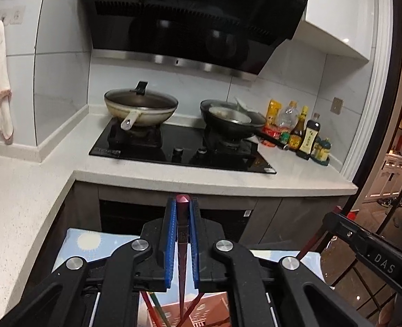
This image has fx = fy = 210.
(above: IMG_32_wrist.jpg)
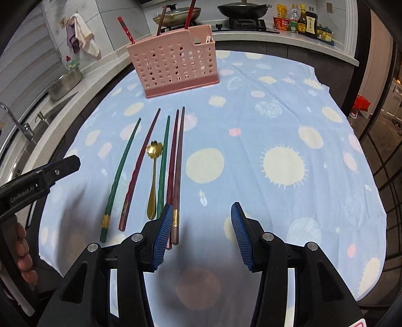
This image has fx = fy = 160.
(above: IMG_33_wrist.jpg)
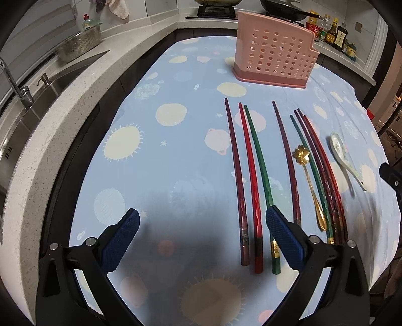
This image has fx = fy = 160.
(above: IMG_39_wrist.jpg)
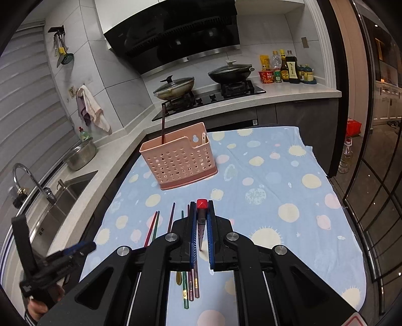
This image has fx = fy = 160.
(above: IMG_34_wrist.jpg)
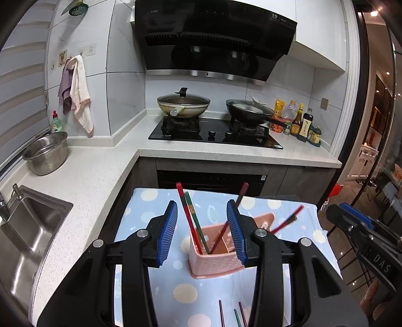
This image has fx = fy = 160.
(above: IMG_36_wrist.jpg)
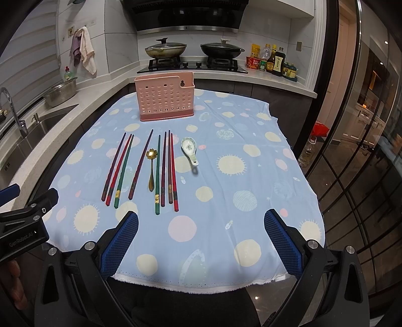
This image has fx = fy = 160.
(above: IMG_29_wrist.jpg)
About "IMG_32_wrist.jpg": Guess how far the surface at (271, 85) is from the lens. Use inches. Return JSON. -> {"answer_in": 47.4}
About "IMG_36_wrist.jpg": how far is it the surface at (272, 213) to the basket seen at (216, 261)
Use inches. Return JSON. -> {"answer_in": 6.3}
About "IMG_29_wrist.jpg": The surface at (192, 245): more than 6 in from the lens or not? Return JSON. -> {"answer": true}
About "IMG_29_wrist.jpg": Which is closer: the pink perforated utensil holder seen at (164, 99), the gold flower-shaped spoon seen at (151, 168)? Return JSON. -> {"answer": "gold flower-shaped spoon"}
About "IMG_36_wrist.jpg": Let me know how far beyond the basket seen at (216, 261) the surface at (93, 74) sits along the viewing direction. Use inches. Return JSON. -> {"answer_in": 9.1}
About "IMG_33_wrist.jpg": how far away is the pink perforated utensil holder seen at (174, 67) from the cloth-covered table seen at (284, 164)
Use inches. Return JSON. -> {"answer_in": 11.3}
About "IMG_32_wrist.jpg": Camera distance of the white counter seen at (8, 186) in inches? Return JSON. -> {"answer_in": 16.8}
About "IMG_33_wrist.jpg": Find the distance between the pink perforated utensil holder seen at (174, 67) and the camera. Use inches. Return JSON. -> {"answer_in": 11.1}
